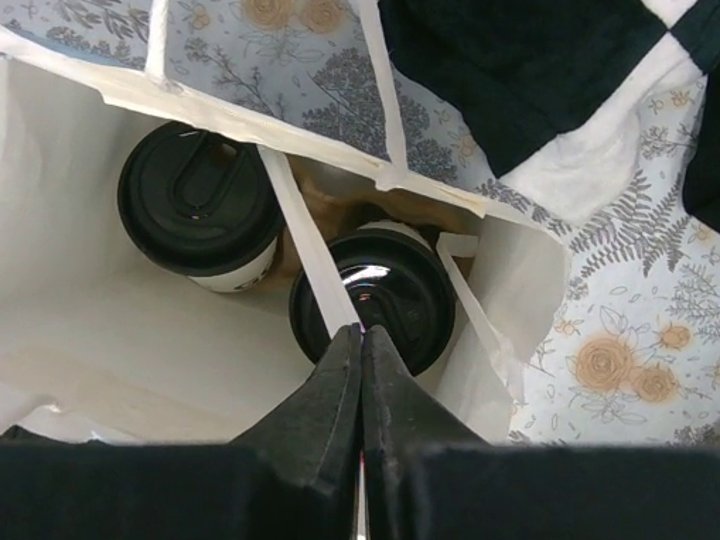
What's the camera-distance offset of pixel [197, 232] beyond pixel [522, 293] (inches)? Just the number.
3.8
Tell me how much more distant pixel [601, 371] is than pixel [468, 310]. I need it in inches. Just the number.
7.9
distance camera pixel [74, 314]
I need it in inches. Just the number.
11.8
